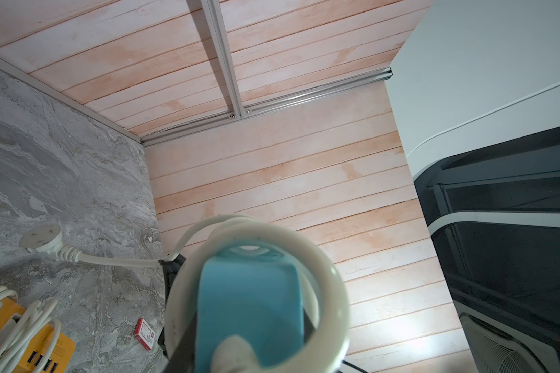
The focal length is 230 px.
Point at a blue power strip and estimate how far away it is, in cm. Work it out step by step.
Location: (250, 312)
Endpoints: (196, 317), (303, 317)
Apparent size = 303 - 196 = 107 px
Actual size ~ 3.4 cm
Distance from the camera = focal length * actual size / apparent size = 230 * 3.4 / 107 = 7.3 cm
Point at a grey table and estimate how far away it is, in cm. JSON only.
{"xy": [5, 151], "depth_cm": 35.3}
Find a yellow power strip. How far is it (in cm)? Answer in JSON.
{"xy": [61, 344], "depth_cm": 30.9}
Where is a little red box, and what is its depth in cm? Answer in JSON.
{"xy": [144, 333], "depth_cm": 55.2}
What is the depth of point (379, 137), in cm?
82.4
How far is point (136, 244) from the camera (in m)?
0.625
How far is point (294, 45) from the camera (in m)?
0.597
